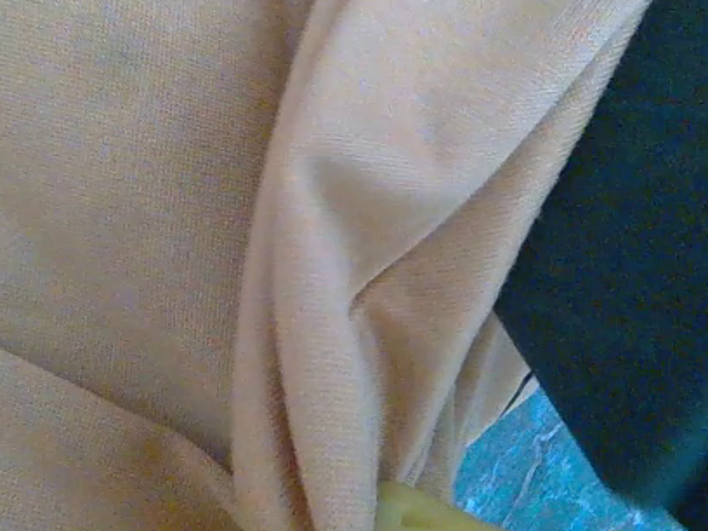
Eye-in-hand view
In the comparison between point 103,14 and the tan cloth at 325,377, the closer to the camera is the tan cloth at 325,377.
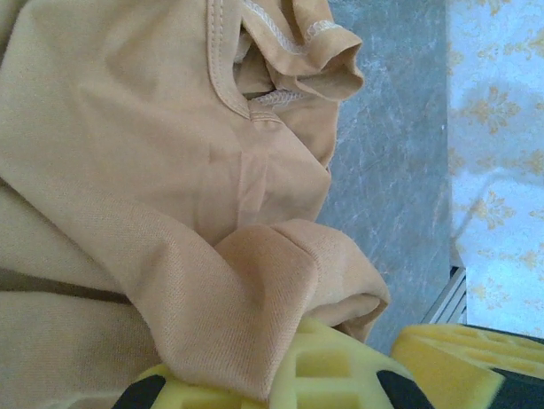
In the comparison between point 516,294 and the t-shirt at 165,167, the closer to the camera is the t-shirt at 165,167.
